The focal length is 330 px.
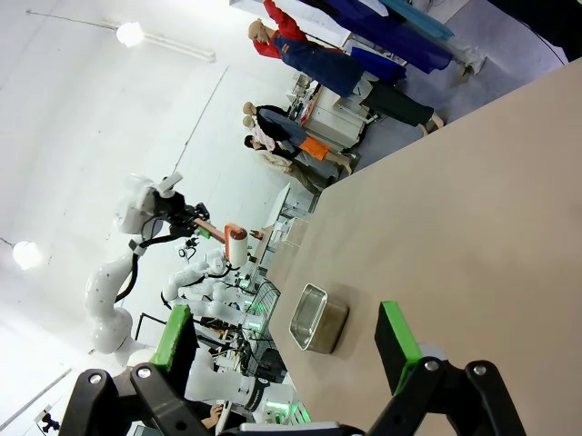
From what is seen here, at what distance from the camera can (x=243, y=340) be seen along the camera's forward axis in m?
2.265

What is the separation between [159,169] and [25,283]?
2710mm

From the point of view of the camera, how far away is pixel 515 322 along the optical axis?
0.844ft

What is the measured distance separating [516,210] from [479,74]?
2.213m

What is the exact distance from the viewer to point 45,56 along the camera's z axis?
11.495 ft

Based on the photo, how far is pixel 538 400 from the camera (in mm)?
190

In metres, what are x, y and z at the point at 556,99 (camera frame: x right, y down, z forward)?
(0.313, -0.148, 0.281)

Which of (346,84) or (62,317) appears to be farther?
(62,317)

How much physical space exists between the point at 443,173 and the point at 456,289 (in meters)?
0.215

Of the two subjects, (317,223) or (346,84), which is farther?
(346,84)

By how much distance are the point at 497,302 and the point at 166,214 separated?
0.782m

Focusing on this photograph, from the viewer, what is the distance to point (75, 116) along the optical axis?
3.804 meters

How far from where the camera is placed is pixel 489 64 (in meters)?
1.817

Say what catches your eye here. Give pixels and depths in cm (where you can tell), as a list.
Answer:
- table [473,201]: 39.7 cm
- pan [318,318]

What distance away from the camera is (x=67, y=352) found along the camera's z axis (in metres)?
3.395

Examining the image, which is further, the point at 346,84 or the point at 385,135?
the point at 385,135

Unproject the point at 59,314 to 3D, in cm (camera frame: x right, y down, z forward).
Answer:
(-338.7, 132.3, 384.6)

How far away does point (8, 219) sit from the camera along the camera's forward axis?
350.9 cm
